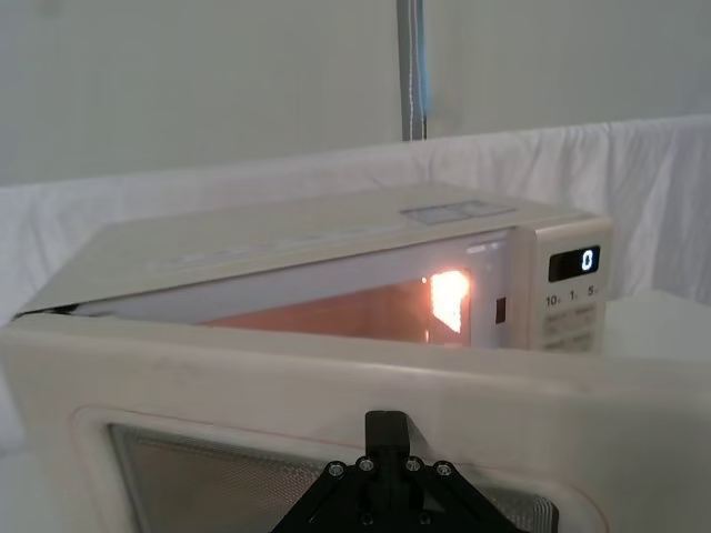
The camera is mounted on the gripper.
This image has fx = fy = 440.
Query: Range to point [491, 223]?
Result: ~0.366 meters.
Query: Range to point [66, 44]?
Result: ~0.714 meters.
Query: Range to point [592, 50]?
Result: ~1.009 meters.
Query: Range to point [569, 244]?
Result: ~0.356 meters.
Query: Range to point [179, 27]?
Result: ~0.757 meters.
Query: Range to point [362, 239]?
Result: ~0.348 meters.
